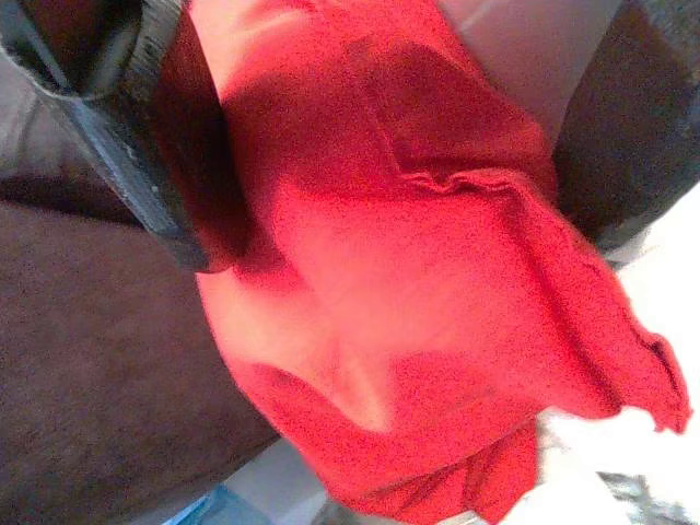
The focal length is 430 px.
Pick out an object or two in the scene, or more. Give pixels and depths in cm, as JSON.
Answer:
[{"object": "red fabric", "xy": [439, 327], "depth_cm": 6.2}]

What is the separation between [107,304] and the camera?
0.303 m

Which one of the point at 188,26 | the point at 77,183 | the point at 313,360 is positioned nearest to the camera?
the point at 188,26

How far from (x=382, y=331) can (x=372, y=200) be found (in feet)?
0.066

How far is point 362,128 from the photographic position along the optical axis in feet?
0.235

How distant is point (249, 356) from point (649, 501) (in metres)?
0.462

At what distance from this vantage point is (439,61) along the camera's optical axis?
8.0 centimetres

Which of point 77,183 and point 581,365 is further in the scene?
point 77,183

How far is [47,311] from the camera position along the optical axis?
10.53 inches

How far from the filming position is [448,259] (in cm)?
5.8

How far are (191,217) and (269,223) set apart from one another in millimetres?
15

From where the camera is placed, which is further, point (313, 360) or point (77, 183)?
point (77, 183)

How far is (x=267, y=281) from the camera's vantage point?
8.9 centimetres

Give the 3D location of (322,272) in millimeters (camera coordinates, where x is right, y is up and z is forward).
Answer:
(-5, -1, 69)

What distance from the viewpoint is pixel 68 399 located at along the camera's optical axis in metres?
0.243

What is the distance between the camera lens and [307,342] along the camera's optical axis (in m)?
0.084

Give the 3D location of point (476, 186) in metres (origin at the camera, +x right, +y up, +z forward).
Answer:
(0.018, 0.012, 0.064)

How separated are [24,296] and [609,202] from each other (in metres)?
0.312
